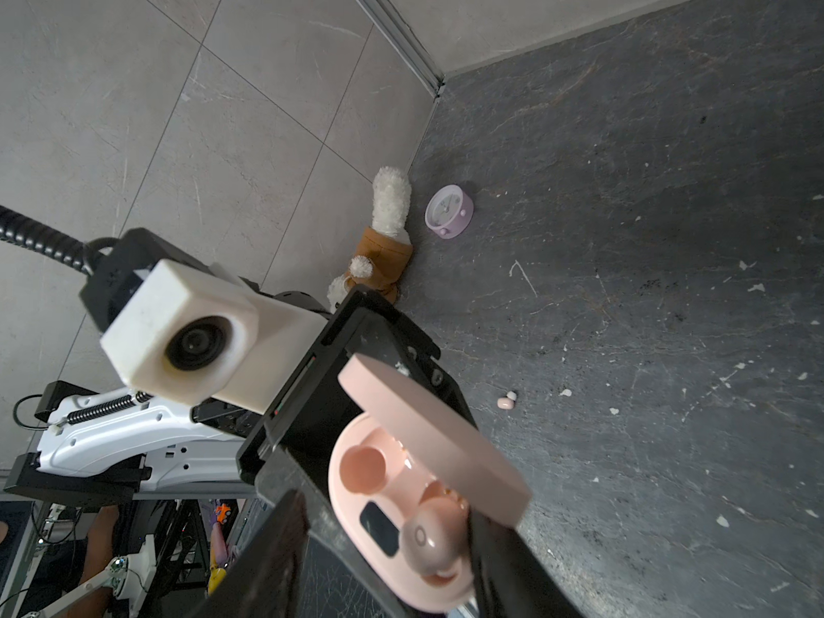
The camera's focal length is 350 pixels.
Left of the end effector or right of it, where's the earbud?
=> right
Checking: how far is the earbud from my camera right now in m? Round it.
=> 0.09
